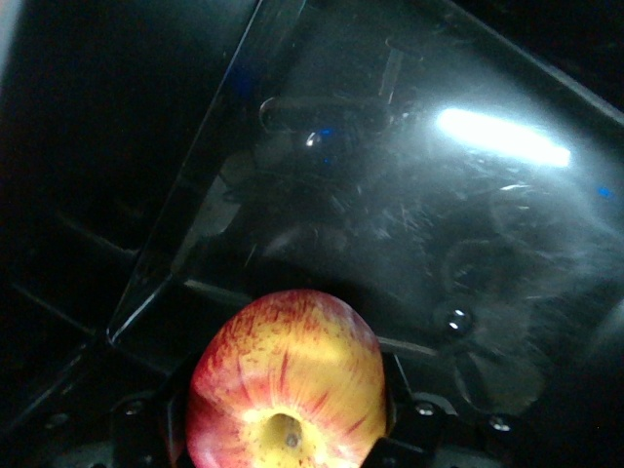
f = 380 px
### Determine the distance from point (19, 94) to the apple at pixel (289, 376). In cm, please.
9.6 cm

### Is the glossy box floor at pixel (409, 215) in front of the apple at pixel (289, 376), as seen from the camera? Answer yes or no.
no

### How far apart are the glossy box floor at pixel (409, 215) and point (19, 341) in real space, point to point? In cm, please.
15.4 cm

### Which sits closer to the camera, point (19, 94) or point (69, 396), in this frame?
point (19, 94)

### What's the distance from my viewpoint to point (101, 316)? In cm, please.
17.9 cm

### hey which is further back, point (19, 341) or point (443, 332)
point (443, 332)

